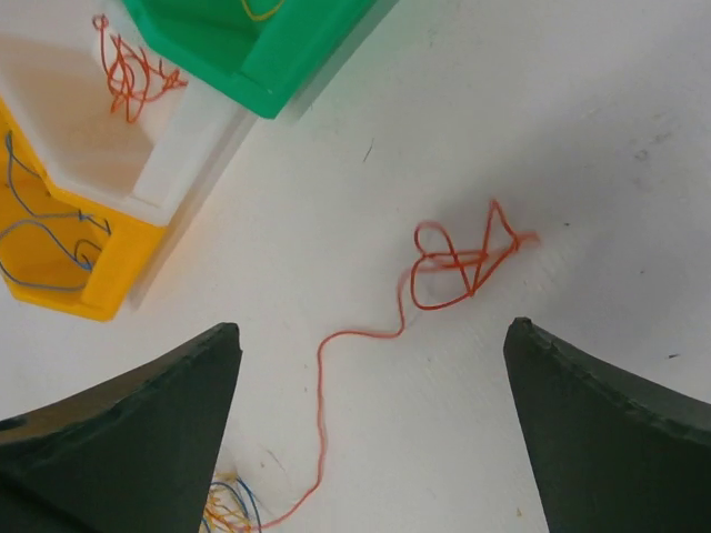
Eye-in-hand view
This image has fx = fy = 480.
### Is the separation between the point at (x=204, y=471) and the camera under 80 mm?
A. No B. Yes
A

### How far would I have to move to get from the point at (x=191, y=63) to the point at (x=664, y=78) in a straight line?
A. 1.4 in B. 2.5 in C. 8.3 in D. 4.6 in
C

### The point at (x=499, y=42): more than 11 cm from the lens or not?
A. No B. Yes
B

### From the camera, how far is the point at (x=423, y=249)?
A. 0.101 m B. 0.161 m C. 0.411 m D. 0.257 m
D

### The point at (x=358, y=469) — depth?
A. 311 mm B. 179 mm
A

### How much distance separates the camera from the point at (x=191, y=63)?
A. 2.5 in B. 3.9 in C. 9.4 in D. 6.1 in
C

